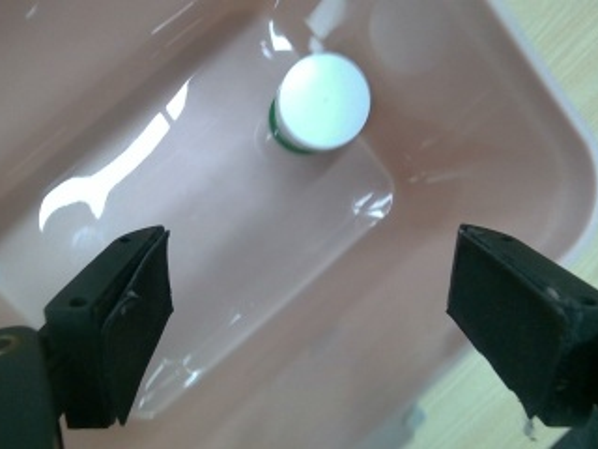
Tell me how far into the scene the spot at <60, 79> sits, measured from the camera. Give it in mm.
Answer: 200mm
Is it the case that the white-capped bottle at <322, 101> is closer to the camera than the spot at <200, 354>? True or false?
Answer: true
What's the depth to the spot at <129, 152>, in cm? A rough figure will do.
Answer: 21cm
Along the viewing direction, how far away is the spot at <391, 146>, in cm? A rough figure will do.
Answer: 23cm
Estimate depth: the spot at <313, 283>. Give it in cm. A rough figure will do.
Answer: 24cm
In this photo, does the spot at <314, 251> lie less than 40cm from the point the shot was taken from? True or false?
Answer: true
